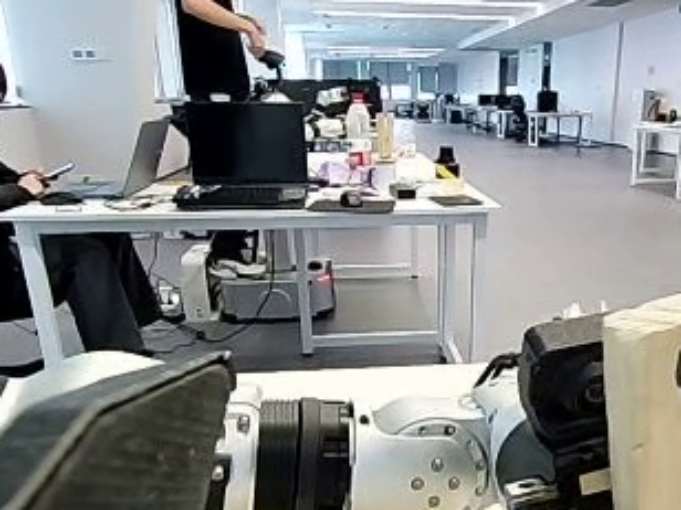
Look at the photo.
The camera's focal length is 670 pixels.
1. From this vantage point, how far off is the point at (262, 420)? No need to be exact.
29 centimetres.
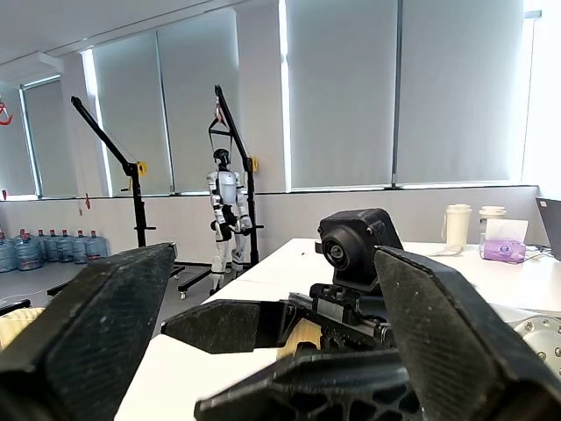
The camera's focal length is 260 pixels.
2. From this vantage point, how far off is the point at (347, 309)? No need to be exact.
15 centimetres.
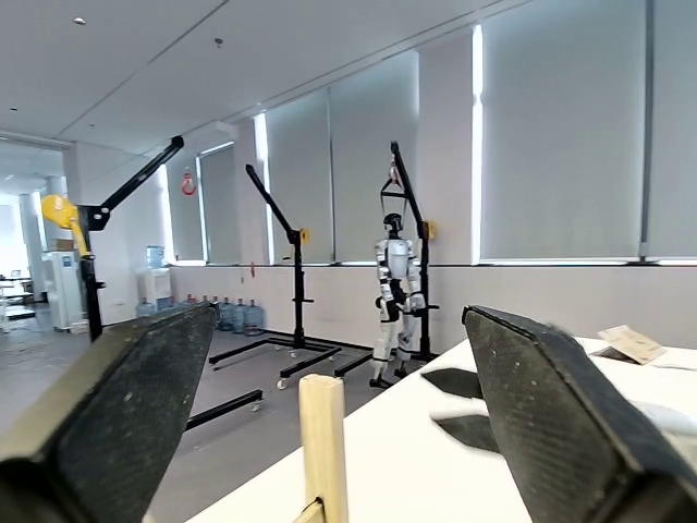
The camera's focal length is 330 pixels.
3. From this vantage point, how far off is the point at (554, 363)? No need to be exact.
6 centimetres.
